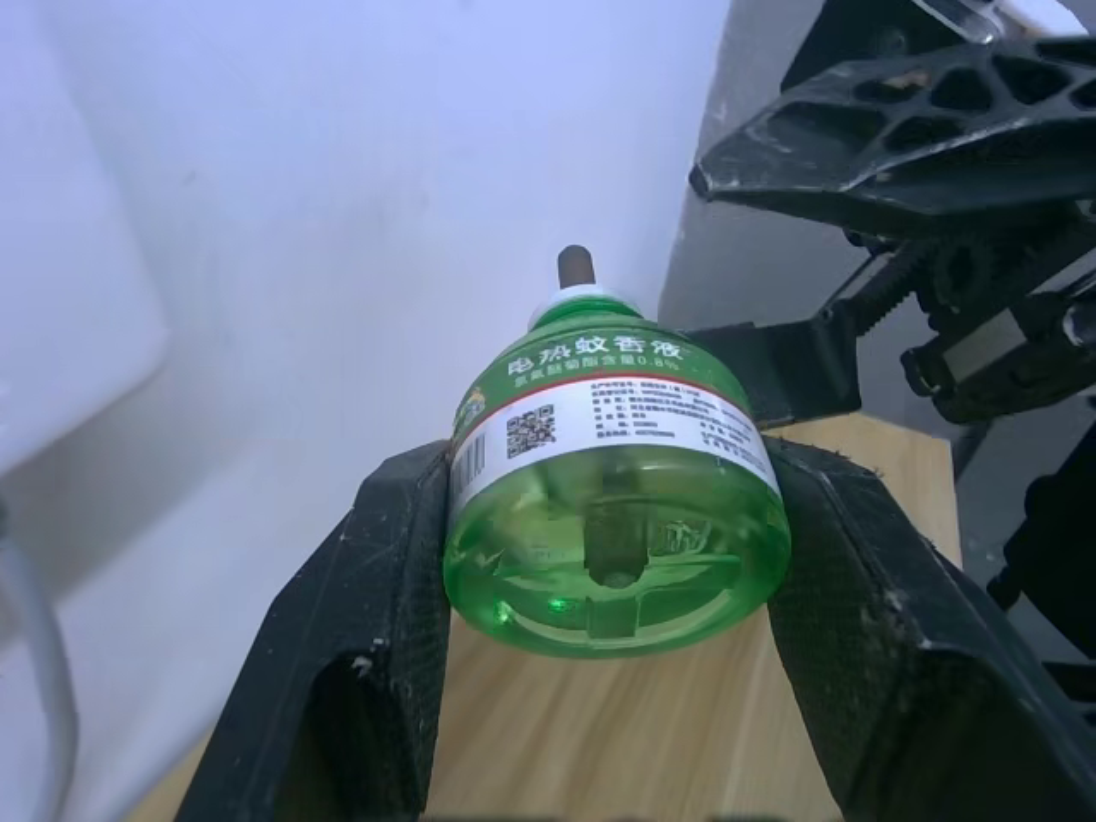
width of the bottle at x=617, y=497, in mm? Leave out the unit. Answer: 46
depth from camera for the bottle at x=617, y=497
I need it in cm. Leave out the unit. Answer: 7.2
